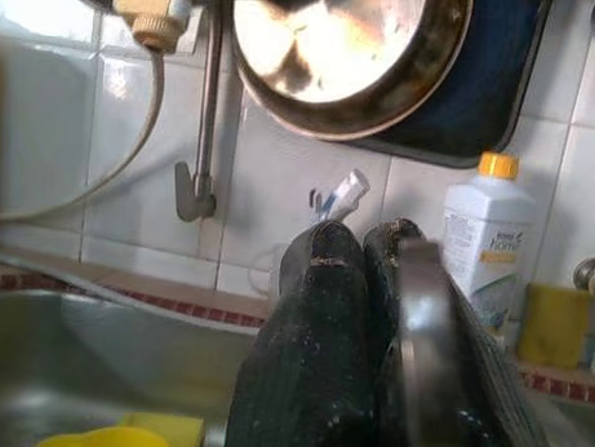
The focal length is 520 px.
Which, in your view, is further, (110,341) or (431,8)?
(110,341)

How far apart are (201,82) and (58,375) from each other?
1.251 ft

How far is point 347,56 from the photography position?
519 mm

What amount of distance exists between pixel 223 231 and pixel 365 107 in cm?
23.9

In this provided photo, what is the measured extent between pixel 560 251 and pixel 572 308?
0.217 ft

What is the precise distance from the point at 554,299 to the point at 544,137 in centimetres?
18.2

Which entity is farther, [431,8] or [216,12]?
[216,12]

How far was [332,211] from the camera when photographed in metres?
0.55

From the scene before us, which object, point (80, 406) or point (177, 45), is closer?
point (177, 45)

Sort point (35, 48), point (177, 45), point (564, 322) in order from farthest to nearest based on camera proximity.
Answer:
point (35, 48) → point (564, 322) → point (177, 45)

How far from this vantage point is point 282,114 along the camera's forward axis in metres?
0.59

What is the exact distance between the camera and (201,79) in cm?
63.0

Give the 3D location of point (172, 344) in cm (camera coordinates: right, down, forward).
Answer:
(-14.0, 13.5, 58.9)

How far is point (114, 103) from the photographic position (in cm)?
65.3

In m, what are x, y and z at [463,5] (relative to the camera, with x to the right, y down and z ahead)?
(0.163, -0.213, 0.503)

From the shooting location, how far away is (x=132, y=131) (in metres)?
0.65

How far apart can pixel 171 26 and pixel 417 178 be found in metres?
0.32

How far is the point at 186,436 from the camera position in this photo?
1.887ft

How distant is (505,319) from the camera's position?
545 mm

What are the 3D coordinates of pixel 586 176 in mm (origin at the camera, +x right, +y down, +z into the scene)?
(327, -53, 580)

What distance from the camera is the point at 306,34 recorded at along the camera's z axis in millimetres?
533

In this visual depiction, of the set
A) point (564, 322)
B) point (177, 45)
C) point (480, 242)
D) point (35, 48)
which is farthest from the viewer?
point (35, 48)

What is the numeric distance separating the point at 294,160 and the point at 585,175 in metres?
0.33
